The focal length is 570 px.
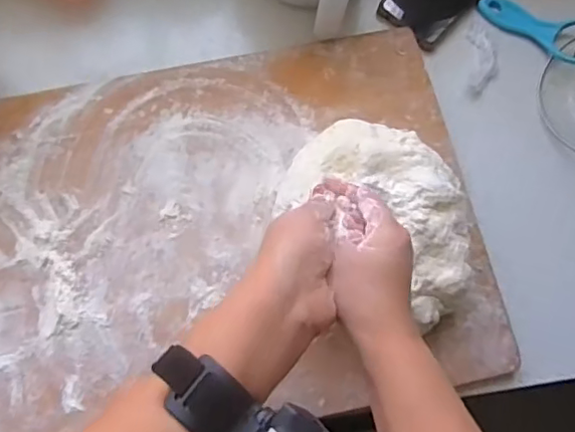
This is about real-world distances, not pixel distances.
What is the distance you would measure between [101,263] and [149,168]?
10.4 cm

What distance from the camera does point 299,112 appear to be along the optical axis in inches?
23.48

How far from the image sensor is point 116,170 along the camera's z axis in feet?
1.88

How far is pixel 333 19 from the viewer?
1.877 feet

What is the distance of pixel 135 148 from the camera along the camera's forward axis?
0.58 metres

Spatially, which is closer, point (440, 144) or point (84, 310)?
point (84, 310)

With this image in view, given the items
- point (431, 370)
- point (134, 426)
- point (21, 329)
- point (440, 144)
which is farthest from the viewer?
point (440, 144)

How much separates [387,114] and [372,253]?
0.26 meters

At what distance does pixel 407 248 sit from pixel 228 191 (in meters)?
0.23

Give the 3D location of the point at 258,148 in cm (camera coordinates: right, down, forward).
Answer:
(-3.1, -7.1, 58.5)

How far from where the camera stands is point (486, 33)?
0.64 m

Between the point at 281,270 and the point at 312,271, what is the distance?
2.0cm

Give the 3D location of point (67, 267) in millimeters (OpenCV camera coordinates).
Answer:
(-211, 48, 549)

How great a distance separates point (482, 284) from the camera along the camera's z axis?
0.58m

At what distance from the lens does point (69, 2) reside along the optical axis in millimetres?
618

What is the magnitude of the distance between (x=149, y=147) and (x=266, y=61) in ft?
0.51

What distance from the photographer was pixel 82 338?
53.8 centimetres

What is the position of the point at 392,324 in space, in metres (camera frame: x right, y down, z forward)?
(0.065, 0.066, 0.375)

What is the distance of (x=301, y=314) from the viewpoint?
14.31 inches

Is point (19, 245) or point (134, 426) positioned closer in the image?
point (134, 426)

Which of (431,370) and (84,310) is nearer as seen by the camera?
(431,370)

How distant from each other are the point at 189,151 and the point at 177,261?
112 mm

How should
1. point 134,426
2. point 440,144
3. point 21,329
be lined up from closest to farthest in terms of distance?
point 134,426 < point 21,329 < point 440,144
